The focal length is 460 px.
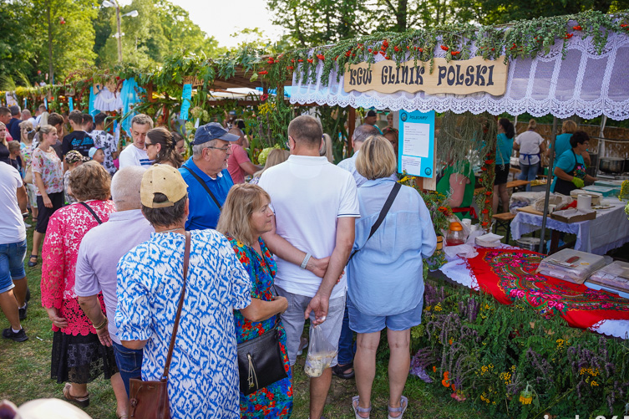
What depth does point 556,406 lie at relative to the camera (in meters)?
2.86

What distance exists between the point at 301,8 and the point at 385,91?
614 inches

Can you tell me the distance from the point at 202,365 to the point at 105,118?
6.12m

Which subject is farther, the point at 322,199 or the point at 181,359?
the point at 322,199

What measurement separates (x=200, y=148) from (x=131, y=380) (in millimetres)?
1607

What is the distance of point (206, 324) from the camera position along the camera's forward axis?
1881mm

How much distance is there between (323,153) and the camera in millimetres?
4160

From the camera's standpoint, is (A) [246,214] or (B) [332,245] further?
(B) [332,245]

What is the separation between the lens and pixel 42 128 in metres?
5.07

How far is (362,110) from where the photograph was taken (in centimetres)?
698

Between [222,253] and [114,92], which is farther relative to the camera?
[114,92]

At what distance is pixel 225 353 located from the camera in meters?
1.95

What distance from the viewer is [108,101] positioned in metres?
7.49

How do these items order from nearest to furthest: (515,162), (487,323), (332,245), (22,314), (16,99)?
(332,245) → (487,323) → (22,314) → (515,162) → (16,99)

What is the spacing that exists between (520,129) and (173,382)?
1502 cm

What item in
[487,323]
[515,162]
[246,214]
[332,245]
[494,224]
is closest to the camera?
[246,214]

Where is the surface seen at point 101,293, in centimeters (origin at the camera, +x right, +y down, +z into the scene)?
(-125, 50, 268)

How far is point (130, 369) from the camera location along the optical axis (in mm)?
2412

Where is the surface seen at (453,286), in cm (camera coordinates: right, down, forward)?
(115, 64, 383)

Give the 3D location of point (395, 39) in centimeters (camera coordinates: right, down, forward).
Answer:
(66, -139, 373)

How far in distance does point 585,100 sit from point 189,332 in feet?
9.27

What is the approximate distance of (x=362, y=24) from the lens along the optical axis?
17.6 meters

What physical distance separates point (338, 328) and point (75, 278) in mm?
1493
